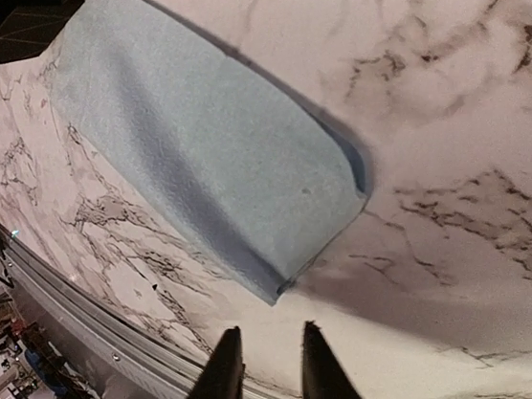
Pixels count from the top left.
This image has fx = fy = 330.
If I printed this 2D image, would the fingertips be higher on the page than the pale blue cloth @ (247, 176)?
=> No.
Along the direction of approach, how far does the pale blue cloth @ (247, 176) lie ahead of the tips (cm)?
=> Approx. 2.8 cm.
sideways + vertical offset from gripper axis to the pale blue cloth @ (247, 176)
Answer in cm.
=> Left: 0.7 cm / up: 4.3 cm.
